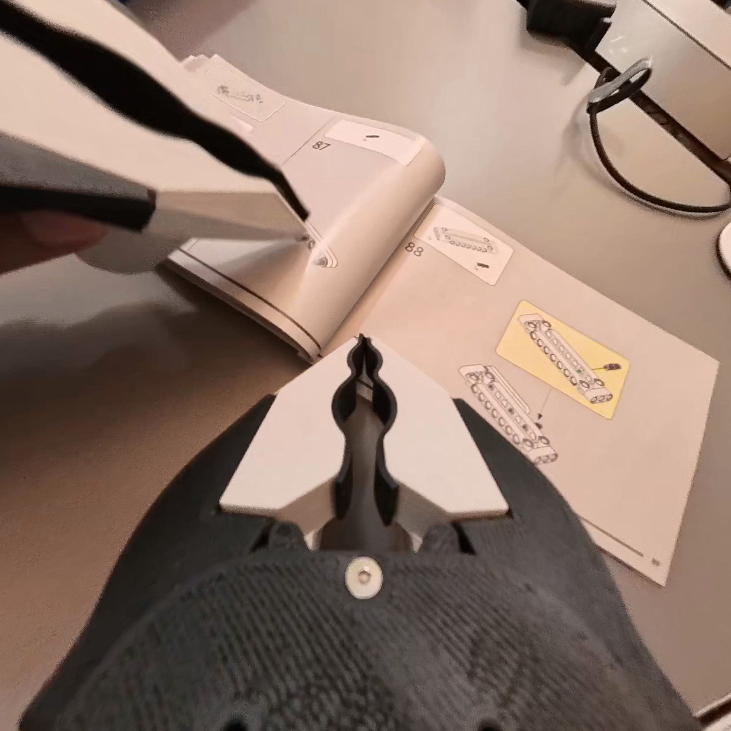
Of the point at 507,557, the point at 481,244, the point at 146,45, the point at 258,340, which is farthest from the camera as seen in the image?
the point at 481,244

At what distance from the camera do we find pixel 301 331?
0.437ft

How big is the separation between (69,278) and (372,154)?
6.53 inches

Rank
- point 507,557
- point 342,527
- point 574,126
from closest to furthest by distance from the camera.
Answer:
1. point 507,557
2. point 342,527
3. point 574,126

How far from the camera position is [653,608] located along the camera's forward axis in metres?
0.14

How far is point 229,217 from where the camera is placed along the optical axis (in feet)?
0.32

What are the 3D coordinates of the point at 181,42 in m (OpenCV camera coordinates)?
(-0.123, -0.215, 0.204)

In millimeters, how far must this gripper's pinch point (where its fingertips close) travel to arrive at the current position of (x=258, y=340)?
54

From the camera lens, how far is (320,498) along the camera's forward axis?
0.07 meters

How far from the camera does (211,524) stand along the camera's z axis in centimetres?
6.1

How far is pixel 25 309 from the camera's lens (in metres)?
0.15

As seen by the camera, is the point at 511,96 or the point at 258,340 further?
the point at 511,96

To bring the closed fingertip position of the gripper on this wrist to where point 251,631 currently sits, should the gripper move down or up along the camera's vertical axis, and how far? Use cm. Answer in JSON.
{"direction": "down", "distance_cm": 5.3}

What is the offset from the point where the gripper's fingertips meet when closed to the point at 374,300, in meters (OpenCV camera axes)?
(0.005, -0.019, 0.007)

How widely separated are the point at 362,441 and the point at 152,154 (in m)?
0.12

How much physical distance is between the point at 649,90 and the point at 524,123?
0.393ft

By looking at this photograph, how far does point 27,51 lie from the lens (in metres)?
0.06

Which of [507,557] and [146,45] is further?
[146,45]

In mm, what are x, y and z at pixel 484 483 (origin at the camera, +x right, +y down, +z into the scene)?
(27, 27, 69)

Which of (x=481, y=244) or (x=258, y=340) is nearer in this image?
(x=258, y=340)

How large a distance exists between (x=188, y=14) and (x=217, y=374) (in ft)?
0.86

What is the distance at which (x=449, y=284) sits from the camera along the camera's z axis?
166 mm

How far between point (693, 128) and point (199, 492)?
1.271 feet

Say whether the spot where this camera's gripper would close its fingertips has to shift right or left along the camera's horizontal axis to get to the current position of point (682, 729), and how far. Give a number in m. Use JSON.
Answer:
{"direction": "right", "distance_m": 0.041}

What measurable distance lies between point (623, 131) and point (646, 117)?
28 mm

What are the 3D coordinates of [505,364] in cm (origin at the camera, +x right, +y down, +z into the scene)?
(7.3, 0.0, 15.9)

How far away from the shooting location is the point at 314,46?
8.50 inches
